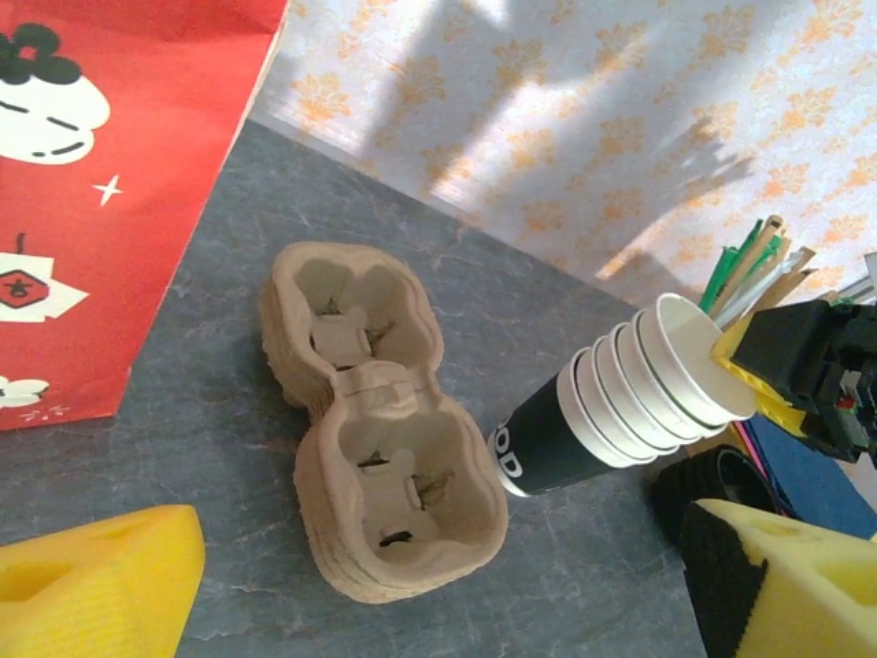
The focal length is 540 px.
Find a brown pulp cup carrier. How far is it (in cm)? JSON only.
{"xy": [398, 485], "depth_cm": 32.3}
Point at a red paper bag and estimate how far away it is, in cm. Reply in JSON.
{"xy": [126, 95], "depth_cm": 13.9}
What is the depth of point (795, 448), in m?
0.610
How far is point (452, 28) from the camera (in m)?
0.471
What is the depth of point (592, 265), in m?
0.716
